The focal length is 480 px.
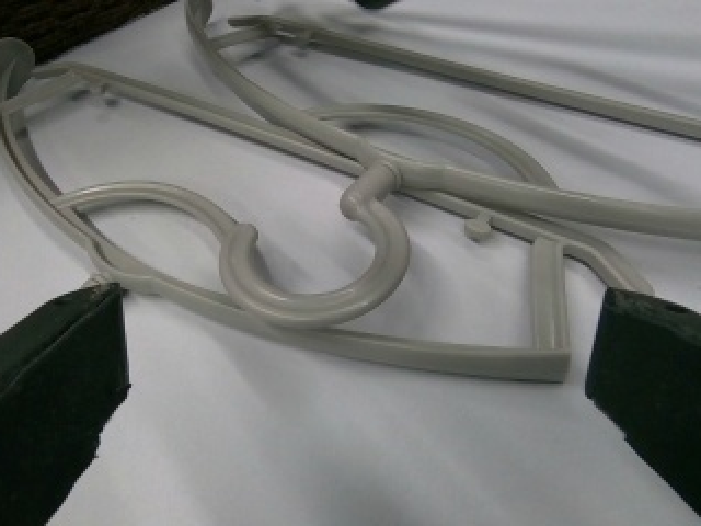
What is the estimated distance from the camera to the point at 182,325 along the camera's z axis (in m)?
0.175

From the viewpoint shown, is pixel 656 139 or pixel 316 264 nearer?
pixel 316 264

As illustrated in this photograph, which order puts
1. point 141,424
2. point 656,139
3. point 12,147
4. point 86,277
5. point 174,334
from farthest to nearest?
point 12,147
point 656,139
point 86,277
point 174,334
point 141,424

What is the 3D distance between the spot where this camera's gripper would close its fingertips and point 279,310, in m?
0.047

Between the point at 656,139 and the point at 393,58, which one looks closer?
the point at 656,139

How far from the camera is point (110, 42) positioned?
324 mm

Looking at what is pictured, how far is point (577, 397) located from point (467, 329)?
0.038 m

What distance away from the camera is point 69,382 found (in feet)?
0.223

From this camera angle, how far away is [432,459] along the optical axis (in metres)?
0.141

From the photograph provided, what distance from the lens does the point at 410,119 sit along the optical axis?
23.6cm

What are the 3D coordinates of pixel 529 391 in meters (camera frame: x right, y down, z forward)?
(0.055, 0.040, 0.153)

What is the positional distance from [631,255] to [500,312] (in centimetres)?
5.6

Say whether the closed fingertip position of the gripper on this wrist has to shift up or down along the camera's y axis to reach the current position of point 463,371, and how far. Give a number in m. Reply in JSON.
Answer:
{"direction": "down", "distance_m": 0.028}

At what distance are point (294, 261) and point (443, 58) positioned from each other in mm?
164

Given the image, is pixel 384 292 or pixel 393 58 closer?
pixel 384 292

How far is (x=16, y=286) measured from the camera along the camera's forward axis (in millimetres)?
192

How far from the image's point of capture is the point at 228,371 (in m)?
0.162

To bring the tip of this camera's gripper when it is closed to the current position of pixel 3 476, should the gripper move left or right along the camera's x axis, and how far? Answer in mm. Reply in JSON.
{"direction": "left", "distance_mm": 41}

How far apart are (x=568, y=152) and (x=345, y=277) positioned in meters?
0.119

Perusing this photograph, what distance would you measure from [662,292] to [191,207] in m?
0.183

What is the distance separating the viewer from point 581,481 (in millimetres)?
136

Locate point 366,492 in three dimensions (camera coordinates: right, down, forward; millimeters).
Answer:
(4, 65, 136)

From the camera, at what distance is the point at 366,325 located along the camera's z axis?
0.560 ft

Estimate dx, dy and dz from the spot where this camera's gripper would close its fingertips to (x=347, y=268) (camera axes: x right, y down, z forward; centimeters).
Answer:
(0.0, -0.4, 7.4)

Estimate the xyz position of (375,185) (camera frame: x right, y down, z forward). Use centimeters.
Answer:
(0.9, -3.0, 18.4)

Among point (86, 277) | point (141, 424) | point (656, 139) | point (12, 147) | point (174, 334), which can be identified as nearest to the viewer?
point (141, 424)

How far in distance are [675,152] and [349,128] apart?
0.471 ft
